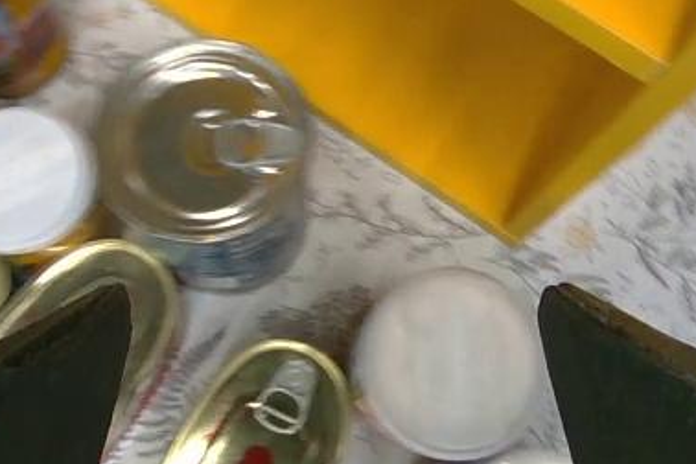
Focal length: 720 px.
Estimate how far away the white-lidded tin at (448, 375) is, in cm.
24.5
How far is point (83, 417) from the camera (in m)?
0.123
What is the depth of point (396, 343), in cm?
25.0
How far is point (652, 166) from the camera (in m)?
0.406
